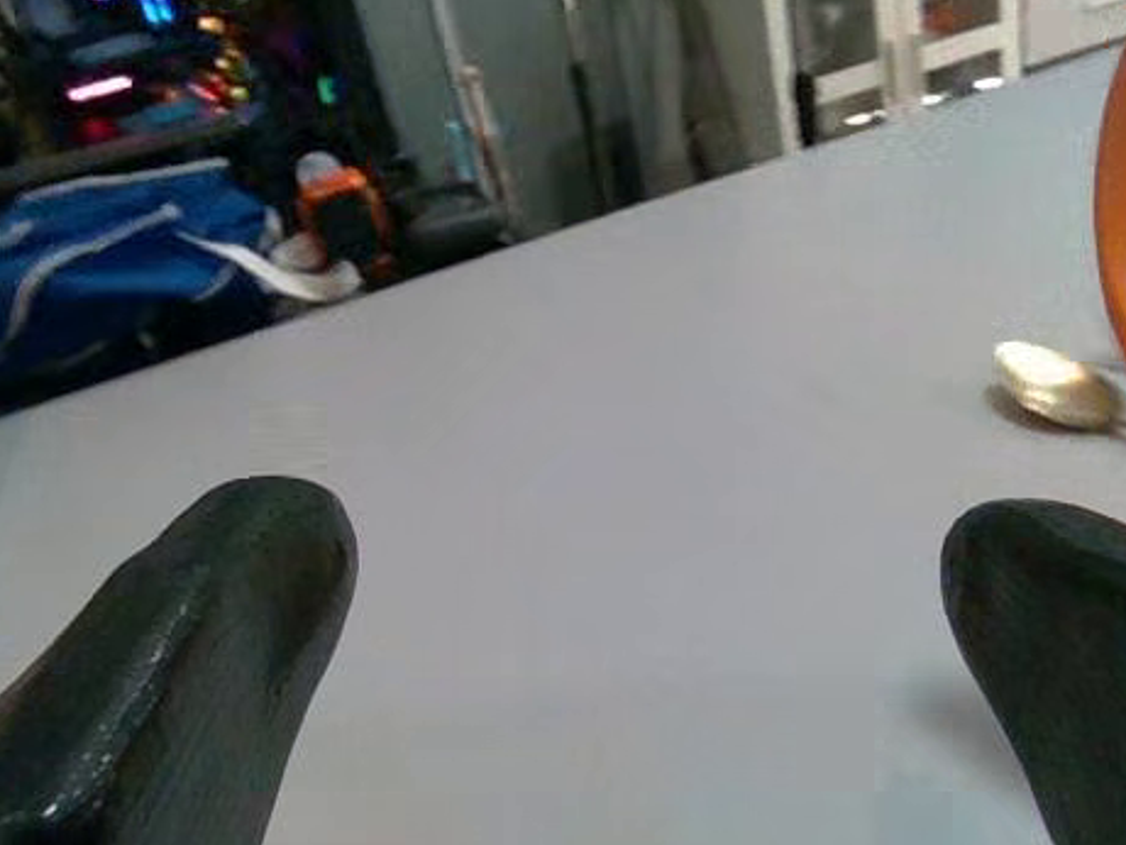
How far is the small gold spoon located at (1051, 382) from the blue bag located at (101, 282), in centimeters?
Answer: 72.1 cm.
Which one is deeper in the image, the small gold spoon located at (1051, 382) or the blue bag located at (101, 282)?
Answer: The blue bag.
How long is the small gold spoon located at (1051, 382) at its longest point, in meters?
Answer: 0.055 m.
